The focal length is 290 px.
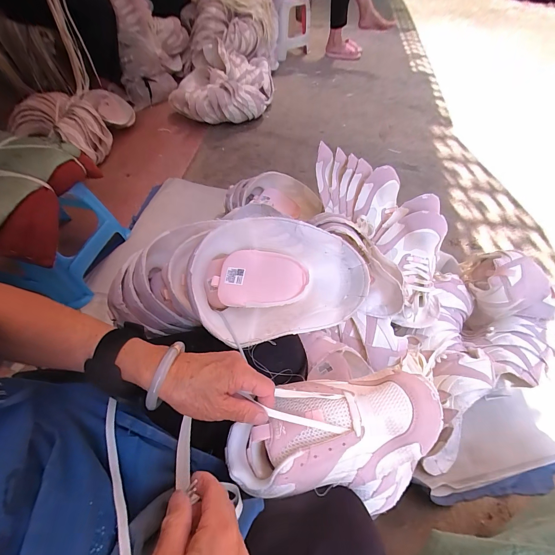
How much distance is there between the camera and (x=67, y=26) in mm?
1310

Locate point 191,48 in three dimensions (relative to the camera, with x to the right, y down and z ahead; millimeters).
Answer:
(-506, -1352, 1716)

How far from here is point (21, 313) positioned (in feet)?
0.90

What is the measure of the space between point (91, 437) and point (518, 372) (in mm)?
800

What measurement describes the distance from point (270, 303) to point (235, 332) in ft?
0.19

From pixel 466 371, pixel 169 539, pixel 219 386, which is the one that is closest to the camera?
pixel 169 539

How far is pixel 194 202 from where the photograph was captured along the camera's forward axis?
1.18 metres

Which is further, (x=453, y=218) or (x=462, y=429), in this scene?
(x=453, y=218)

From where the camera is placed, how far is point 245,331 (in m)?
0.38

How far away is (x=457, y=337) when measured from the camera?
66.7cm

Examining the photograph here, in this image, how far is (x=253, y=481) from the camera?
12.79 inches

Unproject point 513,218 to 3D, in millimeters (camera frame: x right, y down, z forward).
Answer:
(904, -224, 1112)

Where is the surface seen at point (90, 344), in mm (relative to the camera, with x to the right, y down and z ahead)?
(-174, 62, 270)

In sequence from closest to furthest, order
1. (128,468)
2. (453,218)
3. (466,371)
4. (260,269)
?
(128,468) < (260,269) < (466,371) < (453,218)

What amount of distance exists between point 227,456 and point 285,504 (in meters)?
0.08

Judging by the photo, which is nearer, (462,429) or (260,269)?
(260,269)

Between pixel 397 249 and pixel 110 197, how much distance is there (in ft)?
3.56

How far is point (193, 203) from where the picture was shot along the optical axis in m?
1.19

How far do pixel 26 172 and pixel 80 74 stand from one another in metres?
1.14

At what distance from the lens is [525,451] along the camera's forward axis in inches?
26.20

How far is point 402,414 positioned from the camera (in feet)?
1.01

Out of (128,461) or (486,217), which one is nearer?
(128,461)

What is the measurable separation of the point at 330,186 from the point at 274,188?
24.8cm
